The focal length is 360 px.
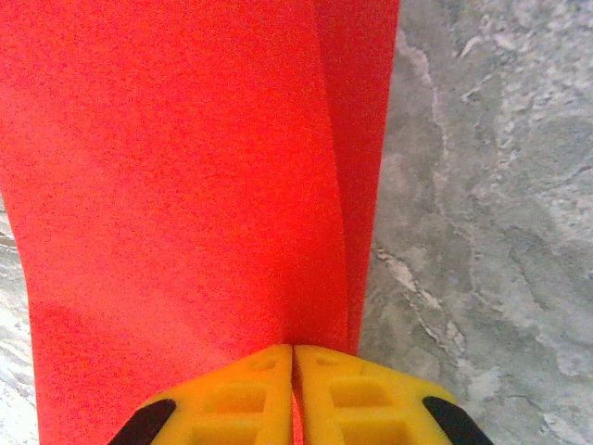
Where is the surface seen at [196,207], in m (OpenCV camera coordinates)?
(-0.022, -0.004, 0.081)

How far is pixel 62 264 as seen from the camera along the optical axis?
0.330ft

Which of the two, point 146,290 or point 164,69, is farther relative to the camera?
point 146,290

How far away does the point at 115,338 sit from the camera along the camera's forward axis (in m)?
0.11

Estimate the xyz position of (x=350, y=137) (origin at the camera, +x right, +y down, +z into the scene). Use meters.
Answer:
(0.010, -0.015, 0.065)

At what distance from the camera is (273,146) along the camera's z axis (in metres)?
0.07

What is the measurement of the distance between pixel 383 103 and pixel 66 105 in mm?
70

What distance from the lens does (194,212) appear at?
0.267 ft

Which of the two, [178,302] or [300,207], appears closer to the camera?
[300,207]

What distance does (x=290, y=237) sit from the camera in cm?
7.6

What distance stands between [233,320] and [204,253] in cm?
1.9

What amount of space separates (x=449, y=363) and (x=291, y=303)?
0.04 meters

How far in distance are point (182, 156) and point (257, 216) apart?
0.02 metres

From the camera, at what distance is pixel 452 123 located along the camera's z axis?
0.06 meters

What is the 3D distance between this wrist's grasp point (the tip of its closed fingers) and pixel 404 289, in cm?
3.4

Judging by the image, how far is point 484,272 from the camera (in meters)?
0.07

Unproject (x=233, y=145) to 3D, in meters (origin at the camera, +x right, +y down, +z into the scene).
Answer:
(-0.013, -0.015, 0.072)

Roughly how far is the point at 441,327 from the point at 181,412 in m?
0.05

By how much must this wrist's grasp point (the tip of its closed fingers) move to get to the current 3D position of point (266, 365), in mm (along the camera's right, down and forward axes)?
(-8, -5, -16)

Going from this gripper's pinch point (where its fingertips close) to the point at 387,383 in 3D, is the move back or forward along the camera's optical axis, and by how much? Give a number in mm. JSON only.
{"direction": "back", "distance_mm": 25}

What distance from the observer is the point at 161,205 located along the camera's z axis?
0.08 m

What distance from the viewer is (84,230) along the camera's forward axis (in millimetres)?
93

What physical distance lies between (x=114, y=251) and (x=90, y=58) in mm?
46

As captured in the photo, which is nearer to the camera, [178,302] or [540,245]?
[540,245]

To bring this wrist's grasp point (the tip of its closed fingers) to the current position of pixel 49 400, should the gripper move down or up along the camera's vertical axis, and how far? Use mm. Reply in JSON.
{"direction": "down", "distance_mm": 27}
